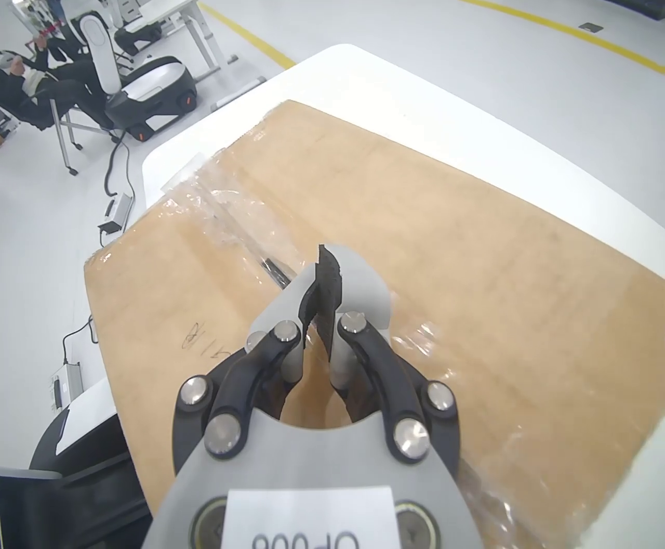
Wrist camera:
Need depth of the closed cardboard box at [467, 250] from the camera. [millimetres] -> ~120 millimetres.
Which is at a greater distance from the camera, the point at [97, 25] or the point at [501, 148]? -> The point at [97, 25].
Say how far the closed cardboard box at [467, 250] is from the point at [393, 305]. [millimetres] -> ~47 millimetres.
